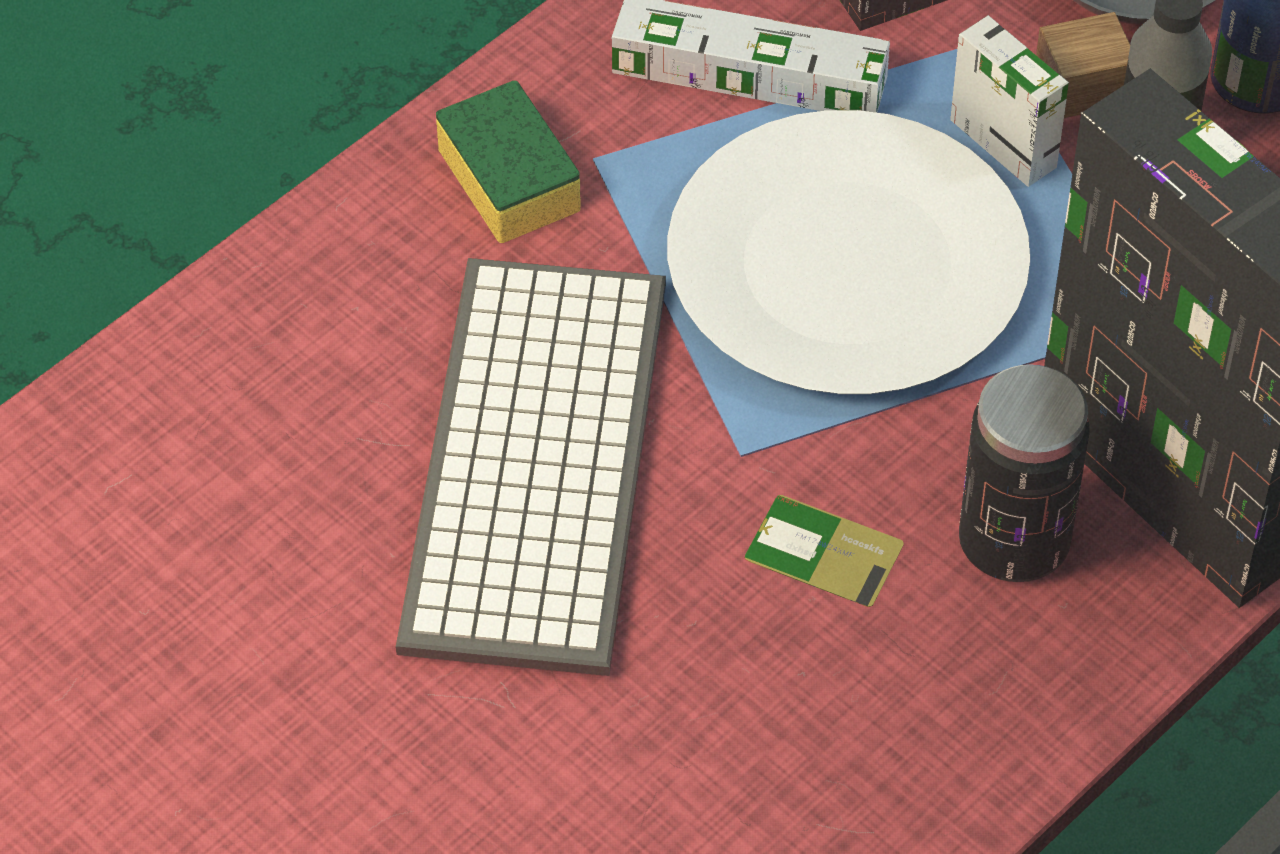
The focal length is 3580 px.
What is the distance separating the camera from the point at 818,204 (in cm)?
236.8

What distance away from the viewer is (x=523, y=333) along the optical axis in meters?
2.294

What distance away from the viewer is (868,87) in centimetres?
238.9

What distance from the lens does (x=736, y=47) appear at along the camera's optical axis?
7.888 ft

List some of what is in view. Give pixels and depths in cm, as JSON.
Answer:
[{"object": "keyboard", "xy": [534, 468], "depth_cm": 223.2}]

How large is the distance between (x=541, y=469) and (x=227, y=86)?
154.0cm

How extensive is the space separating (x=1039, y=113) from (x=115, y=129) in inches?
60.82

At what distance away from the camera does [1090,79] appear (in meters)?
2.392

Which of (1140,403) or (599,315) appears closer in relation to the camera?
(1140,403)

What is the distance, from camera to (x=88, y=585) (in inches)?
86.69

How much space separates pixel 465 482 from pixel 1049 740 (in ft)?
1.297

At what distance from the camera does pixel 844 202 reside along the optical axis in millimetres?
2369

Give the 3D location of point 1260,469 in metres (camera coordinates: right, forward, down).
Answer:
(0.361, 2.079, 0.025)

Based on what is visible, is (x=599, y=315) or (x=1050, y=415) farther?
(x=599, y=315)

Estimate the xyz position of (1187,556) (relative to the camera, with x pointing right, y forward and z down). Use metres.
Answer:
(0.338, 2.206, 0.080)

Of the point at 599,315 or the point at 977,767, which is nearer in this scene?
the point at 977,767

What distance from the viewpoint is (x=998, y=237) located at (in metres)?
2.338

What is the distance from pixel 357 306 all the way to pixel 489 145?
0.139 m
